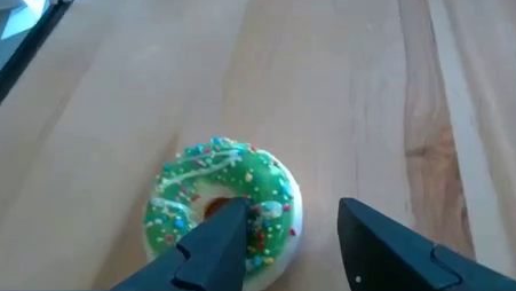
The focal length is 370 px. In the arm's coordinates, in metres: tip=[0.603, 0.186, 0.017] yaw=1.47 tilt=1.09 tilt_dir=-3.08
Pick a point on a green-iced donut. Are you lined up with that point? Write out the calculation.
Green-iced donut: pixel (268, 183)
Where the gripper would land if it went straight down: (297, 212)
Offset right in the picture ≈ -0.007 m
Offset up in the picture ≈ 0.007 m
Picture right, in the arm's axes = (cos(yaw), sin(yaw)) = (cos(1.47), sin(1.47)) = (0.101, 0.995)
Picture up, in the arm's axes = (-sin(yaw), cos(yaw)) = (-0.995, 0.101)
Move = offset right * picture right + offset up * picture up = -0.007 * (0.101, 0.995) + 0.007 * (-0.995, 0.101) = (-0.008, -0.006) m
Goal = tip + move = (0.603, 0.186) + (-0.008, -0.006) = (0.595, 0.180) m
Length of the move = sqrt((-0.008)^2 + (-0.006)^2) = 0.010 m
Lined up (within 0.02 m)? 0.010 < 0.02, so yes
